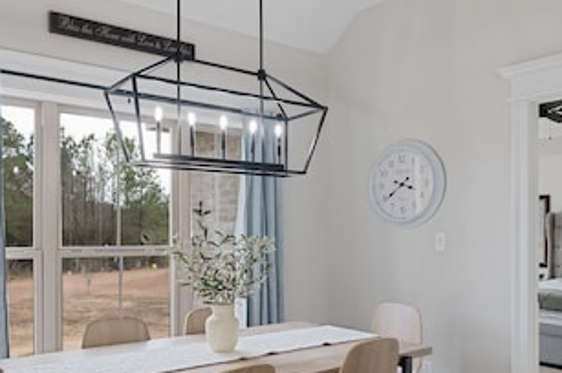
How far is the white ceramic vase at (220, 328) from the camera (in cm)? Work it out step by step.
Opposite edges: (222, 303), (222, 353)
True size ≈ 23.3 cm
Size in the image = 353 - 303 = 50 px
Focal length ≈ 540 px
Distance = focal length × true size / size in the image = 540 × 23.3 / 50 = 251.6 cm
